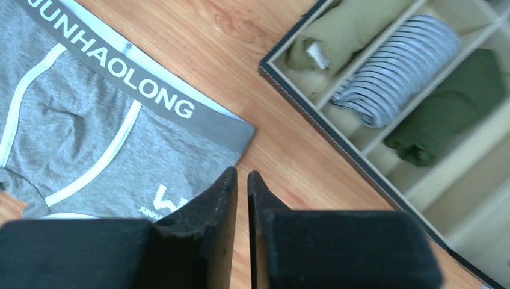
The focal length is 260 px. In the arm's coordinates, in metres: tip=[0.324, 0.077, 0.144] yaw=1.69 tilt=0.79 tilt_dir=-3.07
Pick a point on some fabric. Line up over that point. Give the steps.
Fabric: at (470, 93)
Spot straight below the gripper: (242, 150)
Error right in the image ~ 0.195 m
Error up in the image ~ 0.053 m
Image right, in the arm's axes = (cos(yaw), sin(yaw)) = (cos(1.69), sin(1.69)) = (-0.119, 0.993)
Image up, in the arm's axes = (-sin(yaw), cos(yaw)) = (-0.993, -0.119)
Move = error right * image right + error up * image up = 0.195 * (-0.119, 0.993) + 0.053 * (-0.993, -0.119) = (-0.076, 0.187) m
New position = tip + move = (0.324, 0.077) + (-0.076, 0.187) = (0.248, 0.264) m
Distance to move = sqrt((-0.076)**2 + 0.187**2) = 0.202 m
Already lined up (within 0.02 m)? 0.202 >= 0.02, so no
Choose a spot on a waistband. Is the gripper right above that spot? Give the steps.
Waistband: at (190, 109)
Spot straight below the gripper: (242, 150)
Error right in the image ~ -0.054 m
Error up in the image ~ 0.042 m
Image right, in the arm's axes = (cos(yaw), sin(yaw)) = (cos(1.69), sin(1.69)) = (-0.119, 0.993)
Image up, in the arm's axes = (-sin(yaw), cos(yaw)) = (-0.993, -0.119)
Move = error right * image right + error up * image up = -0.054 * (-0.119, 0.993) + 0.042 * (-0.993, -0.119) = (-0.035, -0.059) m
New position = tip + move = (0.324, 0.077) + (-0.035, -0.059) = (0.289, 0.018) m
Distance to move = sqrt((-0.035)**2 + (-0.059)**2) = 0.069 m
Lined up (within 0.02 m)? 0.069 >= 0.02, so no
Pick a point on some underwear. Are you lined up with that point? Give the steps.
Underwear: at (119, 144)
Spot straight below the gripper: (242, 150)
Error right in the image ~ -0.129 m
Error up in the image ~ 0.007 m
Image right, in the arm's axes = (cos(yaw), sin(yaw)) = (cos(1.69), sin(1.69)) = (-0.119, 0.993)
Image up, in the arm's axes = (-sin(yaw), cos(yaw)) = (-0.993, -0.119)
Move = error right * image right + error up * image up = -0.129 * (-0.119, 0.993) + 0.007 * (-0.993, -0.119) = (0.008, -0.129) m
New position = tip + move = (0.324, 0.077) + (0.008, -0.129) = (0.332, -0.052) m
Distance to move = sqrt(0.008**2 + (-0.129)**2) = 0.129 m
Lined up (within 0.02 m)? 0.129 >= 0.02, so no
